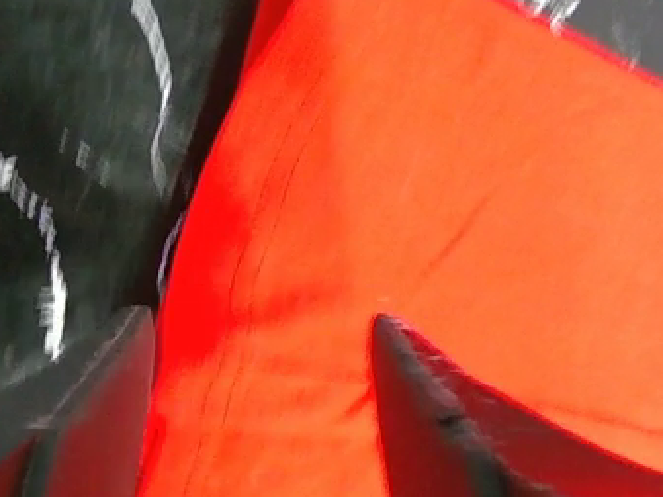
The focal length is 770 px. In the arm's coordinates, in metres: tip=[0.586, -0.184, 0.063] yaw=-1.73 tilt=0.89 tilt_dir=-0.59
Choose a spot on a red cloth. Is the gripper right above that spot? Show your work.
Red cloth: pixel (444, 165)
Spot straight below the gripper: (186, 298)
Error right in the picture ≈ 0.074 m
Error up in the picture ≈ 0.033 m
Picture right, in the arm's axes = (cos(yaw), sin(yaw)) = (cos(-1.73), sin(-1.73)) = (-0.159, -0.987)
Picture up, in the arm's axes = (-sin(yaw), cos(yaw)) = (0.987, -0.159)
Move = error right × picture right + error up × picture up = 0.074 × (-0.159, -0.987) + 0.033 × (0.987, -0.159) = (0.021, -0.078) m
Target = tip + move = (0.586, -0.184) + (0.021, -0.078) = (0.607, -0.262) m
Length of the move = √(0.021² + (-0.078)²) = 0.081 m
Lined up (within 0.02 m)? 0.081 ≥ 0.02, so no
